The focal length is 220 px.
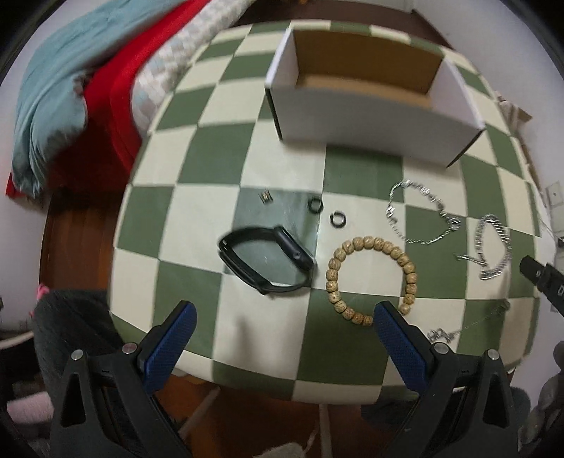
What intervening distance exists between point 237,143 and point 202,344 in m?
0.197

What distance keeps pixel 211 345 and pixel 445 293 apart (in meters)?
0.211

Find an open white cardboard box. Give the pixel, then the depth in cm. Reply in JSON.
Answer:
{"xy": [370, 116], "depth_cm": 13.6}

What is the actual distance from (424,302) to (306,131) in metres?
0.180

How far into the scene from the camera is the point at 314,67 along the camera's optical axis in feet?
0.643

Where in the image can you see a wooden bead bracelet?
(370, 278)

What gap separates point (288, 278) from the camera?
0.169 m

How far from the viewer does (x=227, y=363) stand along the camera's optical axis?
0.530 feet

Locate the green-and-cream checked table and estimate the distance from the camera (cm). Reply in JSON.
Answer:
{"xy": [196, 168], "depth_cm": 20.2}

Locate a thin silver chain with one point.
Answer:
[420,215]

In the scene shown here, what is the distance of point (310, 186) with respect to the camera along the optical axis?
0.182 m

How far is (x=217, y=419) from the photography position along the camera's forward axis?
1.736 ft

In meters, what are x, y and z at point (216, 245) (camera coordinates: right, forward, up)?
(-0.059, 0.183, -0.005)

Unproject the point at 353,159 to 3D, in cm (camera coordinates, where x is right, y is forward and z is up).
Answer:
(6.3, 18.1, 7.3)

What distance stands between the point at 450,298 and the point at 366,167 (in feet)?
0.468

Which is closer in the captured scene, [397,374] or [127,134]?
[397,374]

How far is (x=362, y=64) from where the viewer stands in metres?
0.176

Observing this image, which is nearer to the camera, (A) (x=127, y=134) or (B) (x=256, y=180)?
(B) (x=256, y=180)

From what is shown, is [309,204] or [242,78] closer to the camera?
[309,204]

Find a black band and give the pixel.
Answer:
(266,259)

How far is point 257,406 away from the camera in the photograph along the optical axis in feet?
1.739

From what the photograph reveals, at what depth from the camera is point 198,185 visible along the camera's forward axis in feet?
0.650
